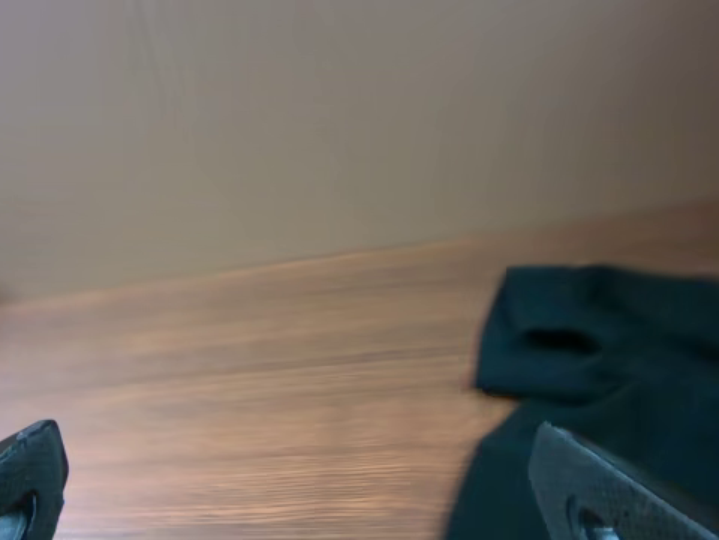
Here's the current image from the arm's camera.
- which of point <264, 279> and point <599, 404> does the camera see from farther away
= point <264, 279>
- What's the z-distance of point <312, 125> from the camera? Give it in mm. Just the number.
= 555
- What's farther from the viewpoint: point <483, 335> or point <587, 143>?
= point <587, 143>
- I want to know how far point <589, 165> is from point <187, 159>. Give it in mm. Just the number.
= 473
- In this photo, does point <187, 159> lie less than 320 mm from the point the shot was taken from? True or false?
= False.
